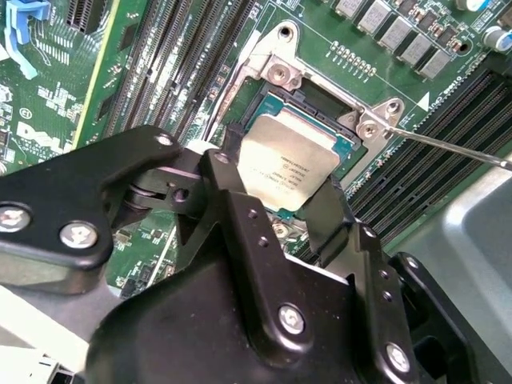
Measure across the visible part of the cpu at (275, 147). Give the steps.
Real size ≈ 4.3 cm
Edges: (249, 128), (322, 183)
Apparent size = √((322 - 249)² + (183 - 128)²) = 91 px
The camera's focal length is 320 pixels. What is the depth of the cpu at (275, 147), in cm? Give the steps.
Distance = focal length × real size / apparent size = 320 × 4.3 / 91 = 15.1 cm
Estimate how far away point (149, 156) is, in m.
0.094
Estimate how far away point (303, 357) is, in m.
0.062
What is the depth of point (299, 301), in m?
0.067
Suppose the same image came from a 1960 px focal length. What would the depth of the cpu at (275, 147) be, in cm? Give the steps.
Distance = focal length × real size / apparent size = 1960 × 4.3 / 91 = 92.6 cm
